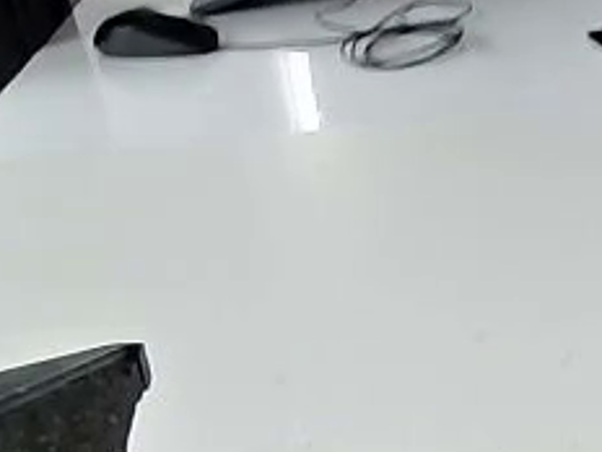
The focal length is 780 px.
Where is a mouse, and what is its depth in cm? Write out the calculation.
Pixel: (141, 32)
Edges: (97, 33), (216, 33)
Size in the image = 216 − 97 = 119 px
Actual size ≈ 10.2 cm
Depth = focal length × actual size / size in the image = 780 × 10.2 / 119 = 66.9 cm
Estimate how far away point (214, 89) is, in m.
0.59
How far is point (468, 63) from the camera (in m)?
0.59
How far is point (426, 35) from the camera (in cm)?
65.3
